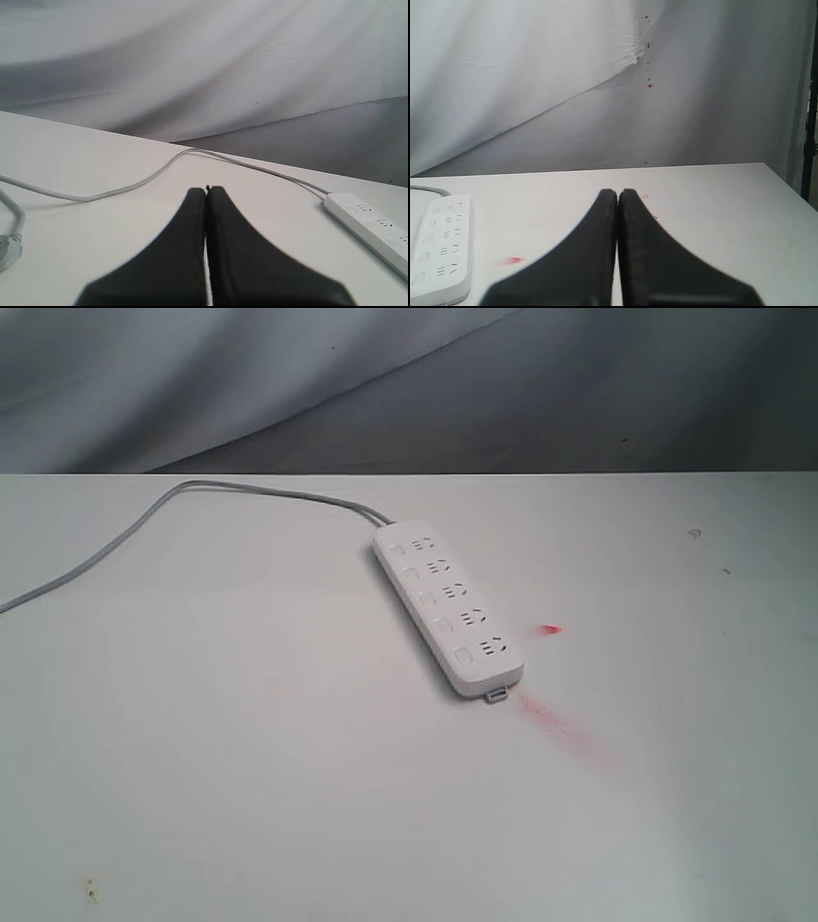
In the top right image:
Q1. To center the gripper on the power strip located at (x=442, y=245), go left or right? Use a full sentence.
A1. The lateral correction needed for the power strip located at (x=442, y=245) is to the left.

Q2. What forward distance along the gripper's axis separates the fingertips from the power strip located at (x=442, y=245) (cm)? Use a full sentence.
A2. Depth-wise, along the approach, the power strip located at (x=442, y=245) lies in front of the fingers by 26.8 cm.

